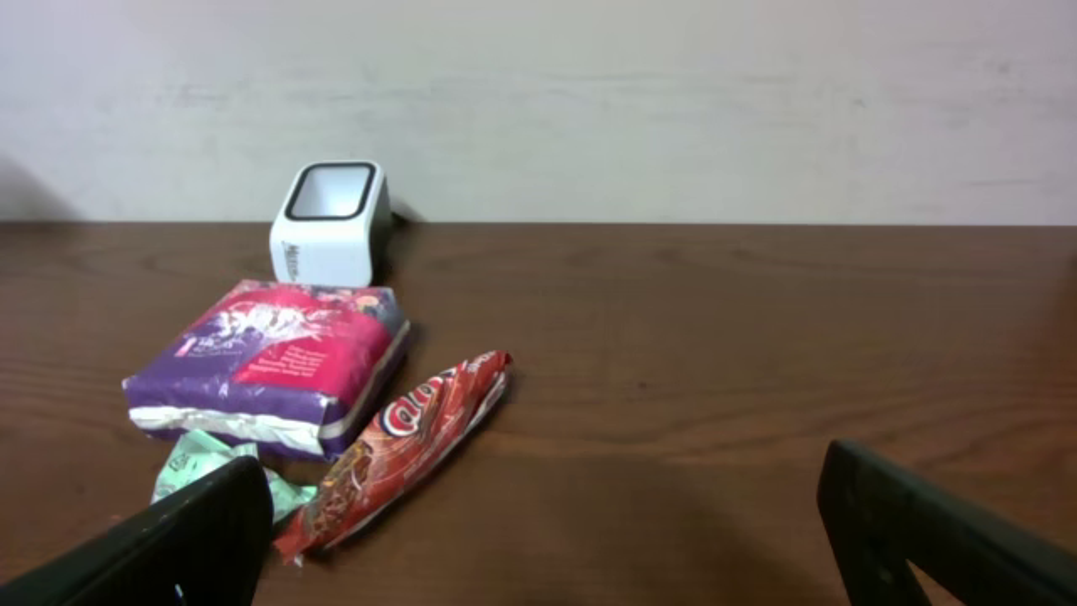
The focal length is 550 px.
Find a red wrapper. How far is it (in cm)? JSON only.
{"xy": [421, 426], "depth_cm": 30.0}
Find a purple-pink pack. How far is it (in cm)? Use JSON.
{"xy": [266, 377], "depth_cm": 29.9}
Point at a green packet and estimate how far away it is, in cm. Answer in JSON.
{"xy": [204, 453], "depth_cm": 28.5}
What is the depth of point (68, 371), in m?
0.40
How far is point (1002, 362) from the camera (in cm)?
38.1
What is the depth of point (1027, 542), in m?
0.06
